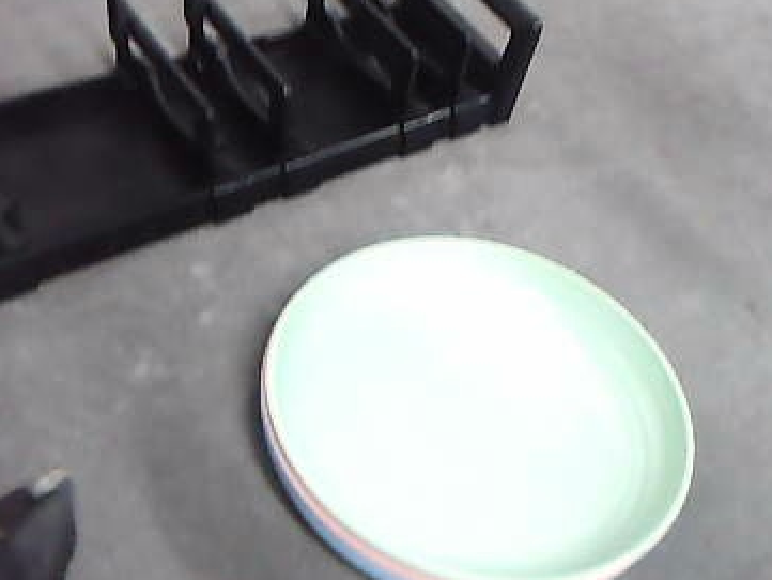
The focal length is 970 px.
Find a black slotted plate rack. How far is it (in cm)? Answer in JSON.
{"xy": [148, 133], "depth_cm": 55.5}
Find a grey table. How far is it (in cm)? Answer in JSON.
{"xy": [768, 176], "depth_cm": 67.7}
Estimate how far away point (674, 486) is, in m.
0.451
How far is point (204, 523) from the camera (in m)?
0.422
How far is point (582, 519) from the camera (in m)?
0.453
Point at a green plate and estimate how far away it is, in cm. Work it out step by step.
Location: (477, 411)
Opposite edges: (261, 423), (691, 423)
Apparent span = 691 - 261 = 430 px
Physical span ≈ 20.9 cm
Distance from the camera = focal length * physical span / apparent span = 970 * 20.9 / 430 = 47.1 cm
